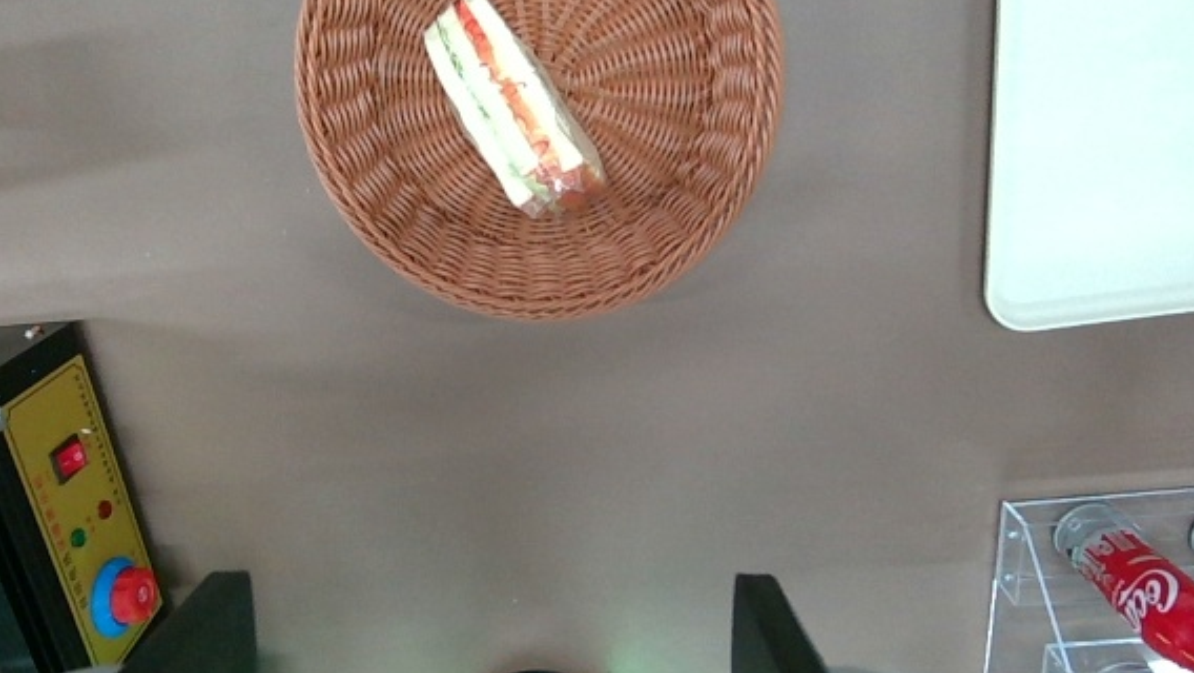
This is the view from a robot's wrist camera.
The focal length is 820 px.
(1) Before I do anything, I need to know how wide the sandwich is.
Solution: 2.2 inches
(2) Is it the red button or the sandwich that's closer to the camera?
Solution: The sandwich
